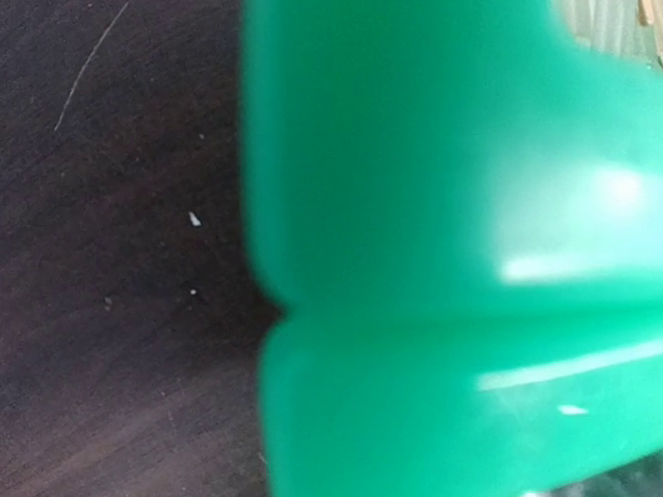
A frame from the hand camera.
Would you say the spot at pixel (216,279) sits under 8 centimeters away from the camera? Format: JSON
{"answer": false}
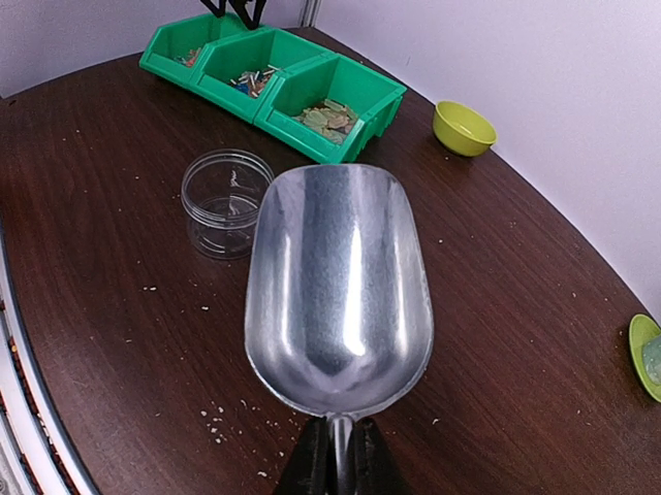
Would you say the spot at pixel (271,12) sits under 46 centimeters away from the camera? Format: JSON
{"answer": false}
